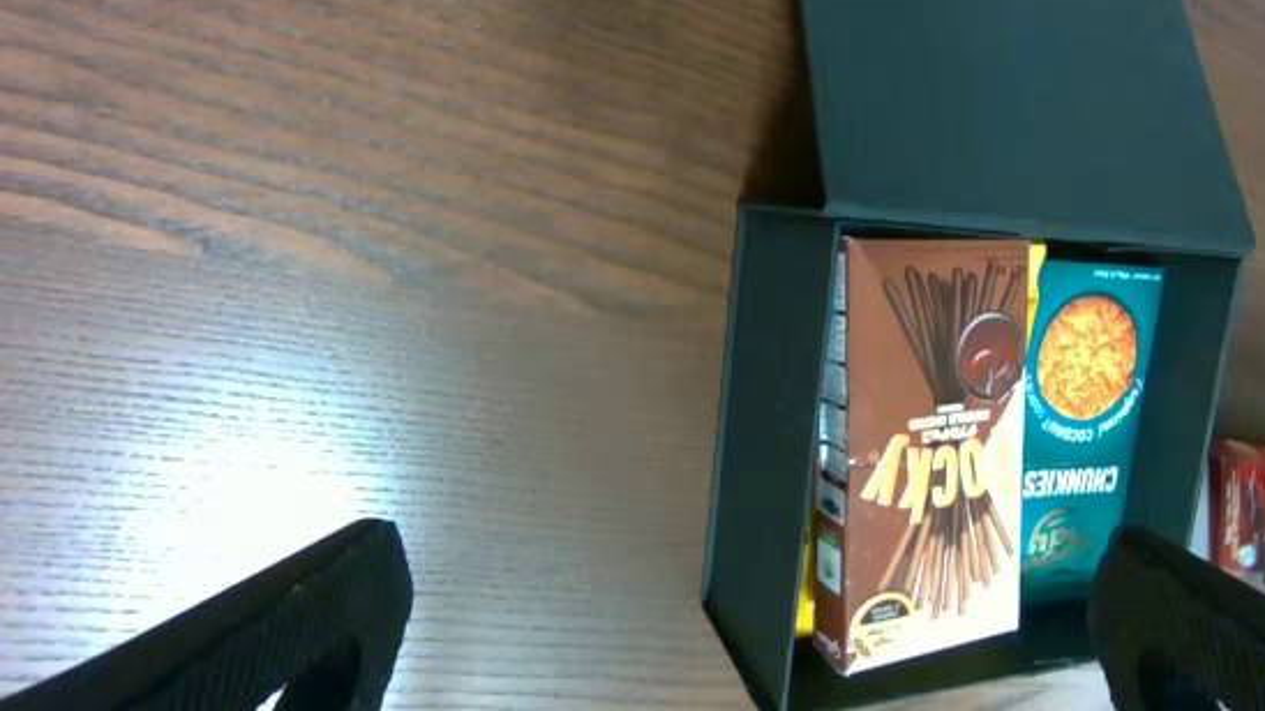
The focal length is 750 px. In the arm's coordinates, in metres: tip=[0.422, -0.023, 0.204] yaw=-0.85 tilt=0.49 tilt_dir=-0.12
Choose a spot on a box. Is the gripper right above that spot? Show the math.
Box: pixel (1019, 114)
Spot straight below the gripper: (537, 312)
Error right in the image ≈ 0.168 m
Error up in the image ≈ 0.077 m
Image right, in the arm's axes = (cos(yaw), sin(yaw)) = (cos(-0.85), sin(-0.85)) = (0.660, -0.751)
Image up, in the arm's axes = (-sin(yaw), cos(yaw)) = (0.751, 0.660)
Move = error right × image right + error up × image up = 0.168 × (0.660, -0.751) + 0.077 × (0.751, 0.660) = (0.169, -0.075) m
New position = tip + move = (0.422, -0.023) + (0.169, -0.075) = (0.591, -0.098) m
Length of the move = √(0.169² + (-0.075)²) = 0.185 m
Lined up (within 0.02 m)? 0.185 ≥ 0.02, so no
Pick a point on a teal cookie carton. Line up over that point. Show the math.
Teal cookie carton: pixel (1099, 296)
Spot straight below the gripper: (537, 312)
Error right in the image ≈ 0.237 m
Error up in the image ≈ 0.003 m
Image right, in the arm's axes = (cos(yaw), sin(yaw)) = (cos(-0.85), sin(-0.85)) = (0.660, -0.751)
Image up, in the arm's axes = (-sin(yaw), cos(yaw)) = (0.751, 0.660)
Move = error right × image right + error up × image up = 0.237 × (0.660, -0.751) + 0.003 × (0.751, 0.660) = (0.159, -0.176) m
New position = tip + move = (0.422, -0.023) + (0.159, -0.176) = (0.581, -0.199) m
Length of the move = √(0.159² + (-0.176)²) = 0.237 m
Lined up before moving (within 0.02 m)? 0.237 ≥ 0.02, so no
